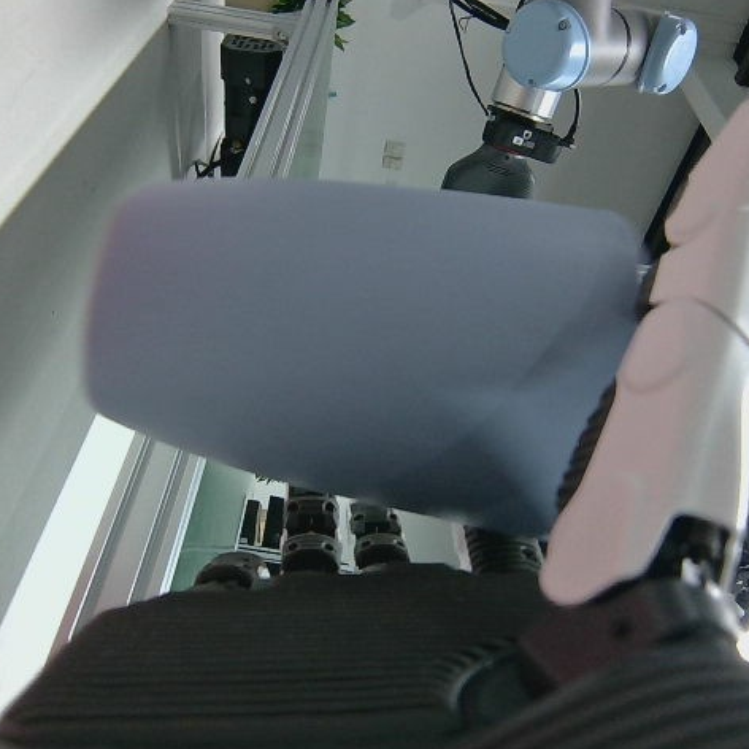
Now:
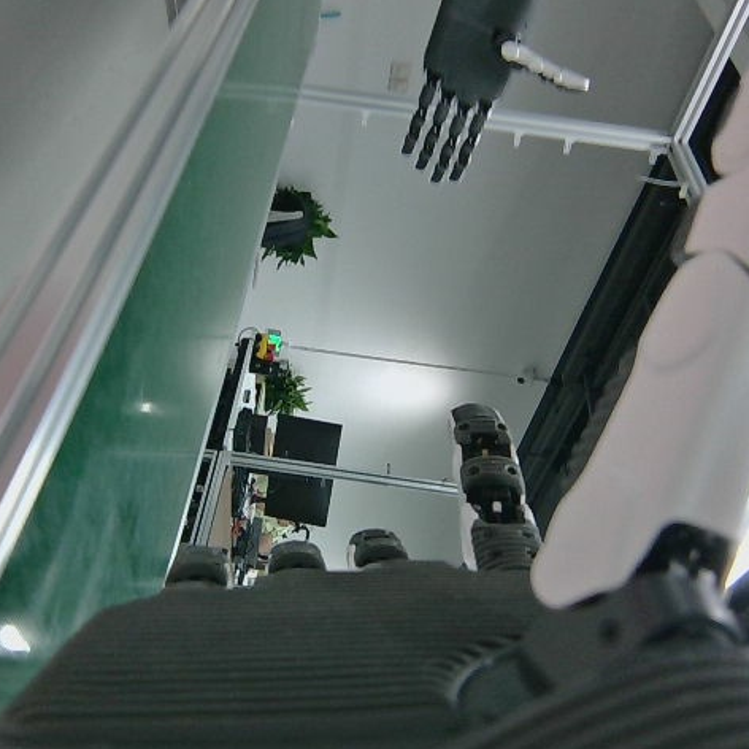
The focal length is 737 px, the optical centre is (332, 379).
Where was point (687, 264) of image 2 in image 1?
on the gripper
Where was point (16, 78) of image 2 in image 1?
[23, 314]
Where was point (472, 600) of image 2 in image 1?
on the gripper
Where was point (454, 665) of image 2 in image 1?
on the gripper
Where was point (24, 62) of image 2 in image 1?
[32, 295]
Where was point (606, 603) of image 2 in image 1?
on the gripper
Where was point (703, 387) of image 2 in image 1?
on the gripper
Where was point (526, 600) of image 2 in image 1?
on the gripper
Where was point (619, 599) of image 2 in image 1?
on the gripper
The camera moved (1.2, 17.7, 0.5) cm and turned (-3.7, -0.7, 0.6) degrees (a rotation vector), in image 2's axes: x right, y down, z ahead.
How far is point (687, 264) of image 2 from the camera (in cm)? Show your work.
Match in image 1: it moves with the camera, so can't triangulate
Estimated depth ≈ 9.0 cm
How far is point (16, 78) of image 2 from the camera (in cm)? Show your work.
Match in image 1: (23, 314)
Lens distortion: small
Corrected for the turn = (23, 314) rotated by (3.7, 0.7, -0.6) degrees = (30, 269)
Disparity in y = 269 - 78 = 191 px
Pixels from centre = 269 - 379 = -110 px
Depth = (focal length * move down - pixels from centre * move ahead) / disparity = (737 * 17.7 - (-110) * 0.5) / 191 = (13044.9 - (-55)) / 191 = 13099.9 / 191 = 68.6 cm
